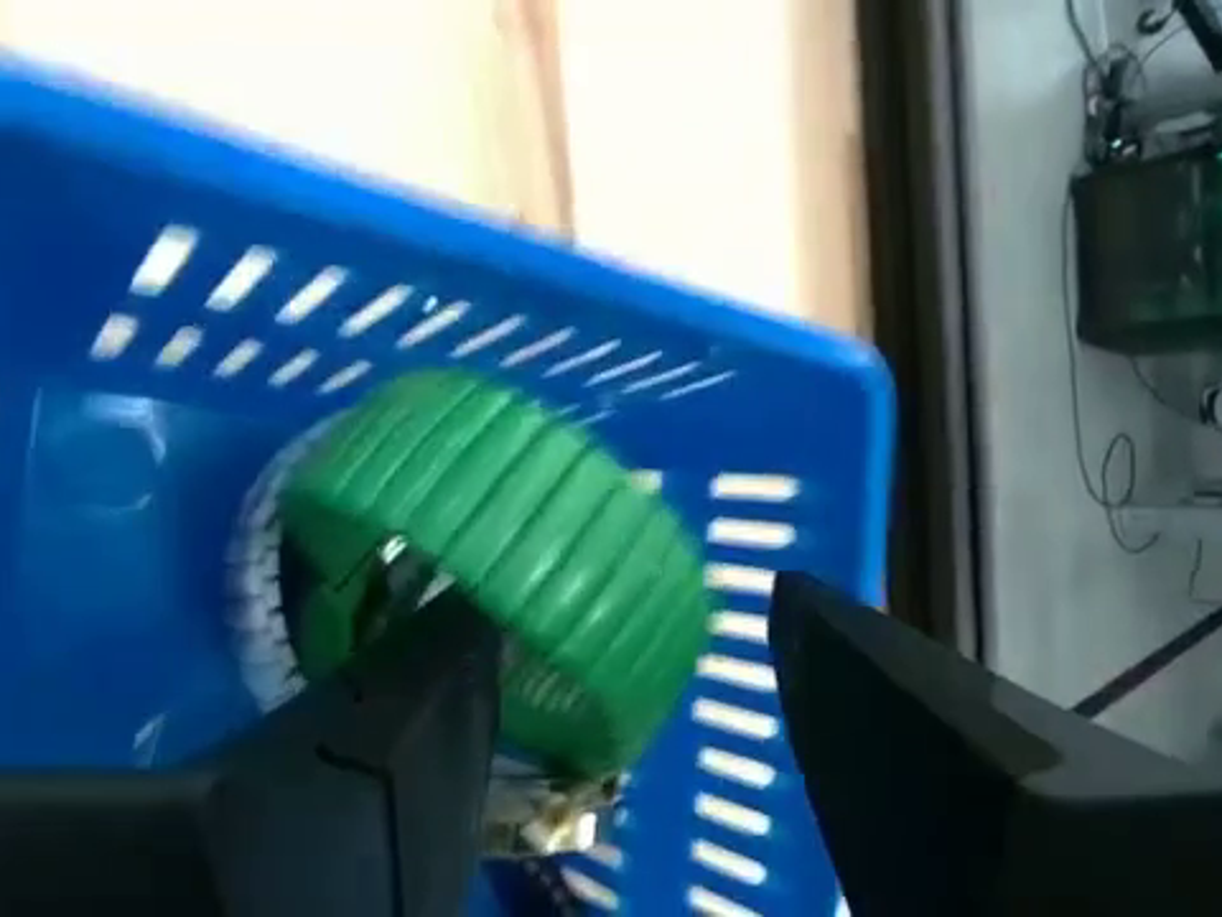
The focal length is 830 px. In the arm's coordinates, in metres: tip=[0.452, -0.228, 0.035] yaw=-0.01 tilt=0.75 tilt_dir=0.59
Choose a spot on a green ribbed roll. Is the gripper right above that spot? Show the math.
Green ribbed roll: at (497, 561)
Spot straight below the gripper: (486, 581)
Gap right in the picture ≈ -0.037 m
Gap up in the picture ≈ 0.009 m
Picture right, in the arm's axes = (cos(yaw), sin(yaw)) = (cos(-0.01), sin(-0.01)) = (1.000, -0.010)
Picture up, in the arm's axes = (-sin(yaw), cos(yaw)) = (0.010, 1.000)
Move = gap right · picture right + gap up · picture up = -0.037 · (1.000, -0.010) + 0.009 · (0.010, 1.000) = (-0.037, 0.009) m
New position = tip + move = (0.452, -0.228) + (-0.037, 0.009) = (0.415, -0.219) m
Distance to move = √((-0.037)² + 0.009²) = 0.038 m
Lined up (within 0.02 m)? 0.038 ≥ 0.02, so no
